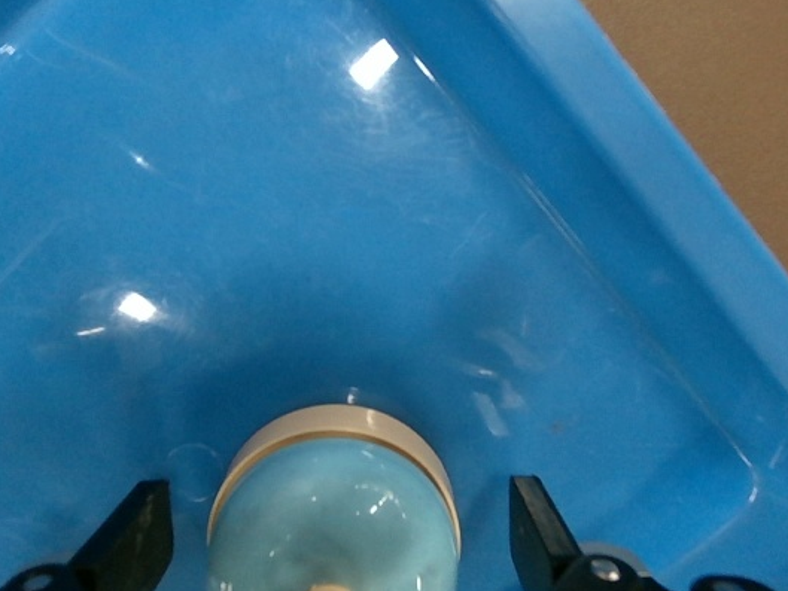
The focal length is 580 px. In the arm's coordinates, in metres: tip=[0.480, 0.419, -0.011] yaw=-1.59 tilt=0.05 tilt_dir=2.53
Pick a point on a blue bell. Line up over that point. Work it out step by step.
Blue bell: at (334, 523)
Going straight down, the gripper lands at: (340, 488)
Error right in the image ≈ 0.003 m
Error up in the image ≈ 0.014 m (as if seen from straight overhead; perspective puts the point's pixel below the landing spot)
Image right, in the arm's axes = (cos(yaw), sin(yaw)) = (cos(-1.59), sin(-1.59)) = (-0.019, -1.000)
Image up, in the arm's axes = (-sin(yaw), cos(yaw)) = (1.000, -0.019)
Move = error right × image right + error up × image up = 0.003 × (-0.019, -1.000) + 0.014 × (1.000, -0.019) = (0.014, -0.003) m
New position = tip + move = (0.480, 0.419) + (0.014, -0.003) = (0.494, 0.416) m
Length of the move = √(0.014² + (-0.003)²) = 0.014 m
Lined up to begin with (within 0.02 m)? 0.014 < 0.02, so yes
